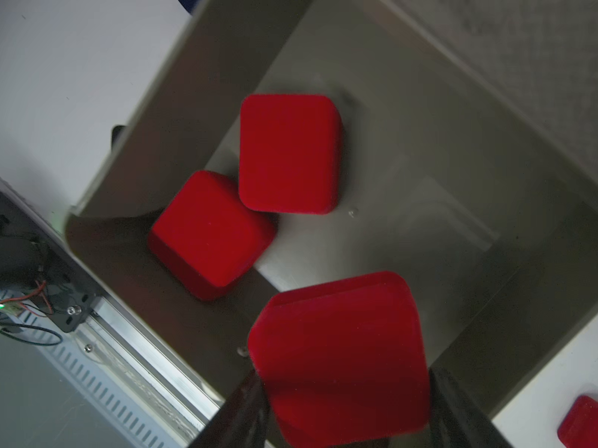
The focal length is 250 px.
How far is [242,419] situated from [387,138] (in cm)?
13.8

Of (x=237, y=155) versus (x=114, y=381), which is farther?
(x=114, y=381)

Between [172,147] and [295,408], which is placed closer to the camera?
[295,408]

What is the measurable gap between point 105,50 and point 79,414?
1.449 ft

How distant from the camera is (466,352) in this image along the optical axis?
0.411 feet

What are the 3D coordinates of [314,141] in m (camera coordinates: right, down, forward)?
(0.009, -0.041, 0.135)

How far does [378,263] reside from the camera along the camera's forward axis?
148 millimetres

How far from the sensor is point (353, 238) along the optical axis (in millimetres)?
152

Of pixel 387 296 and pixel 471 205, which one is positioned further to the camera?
pixel 471 205

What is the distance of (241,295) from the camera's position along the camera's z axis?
0.562 feet

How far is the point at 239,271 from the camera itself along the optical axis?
153mm

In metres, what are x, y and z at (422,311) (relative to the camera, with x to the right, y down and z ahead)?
(0.076, 0.050, 0.143)

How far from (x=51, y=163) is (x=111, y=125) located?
0.317 ft

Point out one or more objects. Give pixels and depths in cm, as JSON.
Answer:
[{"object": "held box", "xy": [339, 348], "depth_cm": 8.1}]

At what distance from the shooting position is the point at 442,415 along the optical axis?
73mm

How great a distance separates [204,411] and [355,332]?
0.343 m

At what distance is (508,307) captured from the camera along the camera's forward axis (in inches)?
4.70

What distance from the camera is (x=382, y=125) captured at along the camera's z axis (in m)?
0.142
